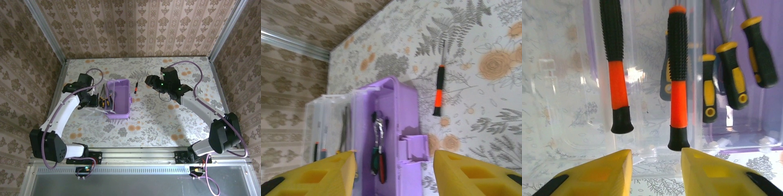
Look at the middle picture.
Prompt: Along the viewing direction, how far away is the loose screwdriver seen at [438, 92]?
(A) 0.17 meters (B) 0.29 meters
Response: (B) 0.29 meters

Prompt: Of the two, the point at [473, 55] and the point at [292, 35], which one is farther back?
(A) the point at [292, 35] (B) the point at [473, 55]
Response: (A) the point at [292, 35]

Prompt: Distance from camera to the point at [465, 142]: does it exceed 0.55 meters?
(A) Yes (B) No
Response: (B) No

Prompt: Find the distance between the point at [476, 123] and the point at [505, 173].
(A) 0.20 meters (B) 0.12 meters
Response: (A) 0.20 meters

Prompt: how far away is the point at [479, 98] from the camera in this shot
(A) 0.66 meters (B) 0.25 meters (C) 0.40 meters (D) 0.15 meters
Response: (B) 0.25 meters

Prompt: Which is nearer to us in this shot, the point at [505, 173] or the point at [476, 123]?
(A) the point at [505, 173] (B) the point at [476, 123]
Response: (A) the point at [505, 173]

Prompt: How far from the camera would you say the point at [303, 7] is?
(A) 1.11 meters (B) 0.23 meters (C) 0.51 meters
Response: (C) 0.51 meters

